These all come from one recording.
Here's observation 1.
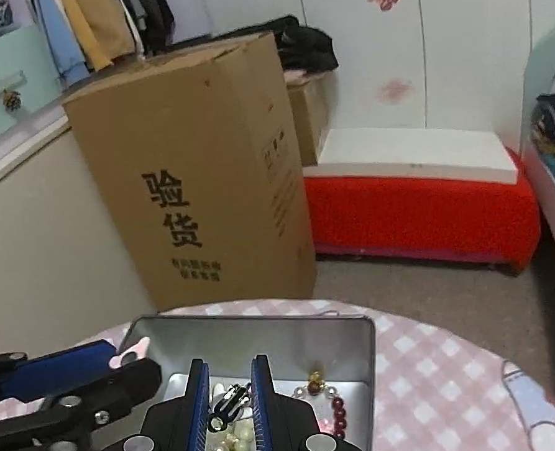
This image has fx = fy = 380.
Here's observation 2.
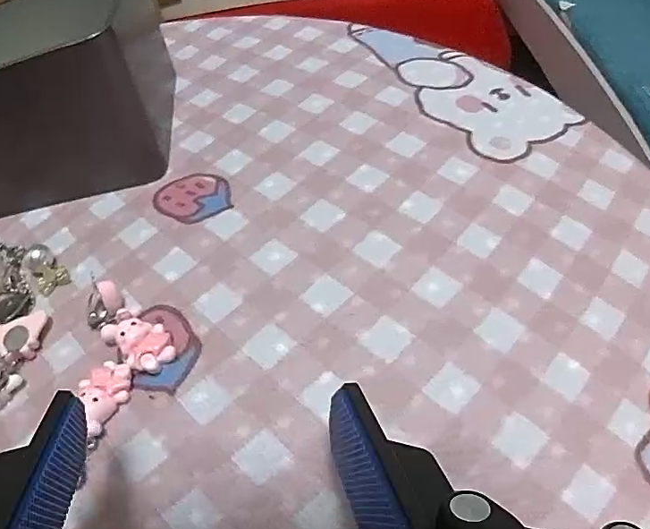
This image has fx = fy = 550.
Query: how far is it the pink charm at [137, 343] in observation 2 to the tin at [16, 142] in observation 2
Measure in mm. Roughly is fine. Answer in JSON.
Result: {"result_mm": 99}
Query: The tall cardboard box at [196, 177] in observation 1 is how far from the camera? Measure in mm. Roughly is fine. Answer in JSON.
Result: {"result_mm": 833}
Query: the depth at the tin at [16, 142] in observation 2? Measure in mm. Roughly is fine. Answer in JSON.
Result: {"result_mm": 188}
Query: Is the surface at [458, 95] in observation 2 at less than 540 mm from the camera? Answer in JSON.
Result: {"result": true}
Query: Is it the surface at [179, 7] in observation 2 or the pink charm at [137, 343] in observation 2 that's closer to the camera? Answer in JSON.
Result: {"result": "pink charm at [137, 343] in observation 2"}
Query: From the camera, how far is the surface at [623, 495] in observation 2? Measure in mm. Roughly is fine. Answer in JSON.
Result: {"result_mm": 122}
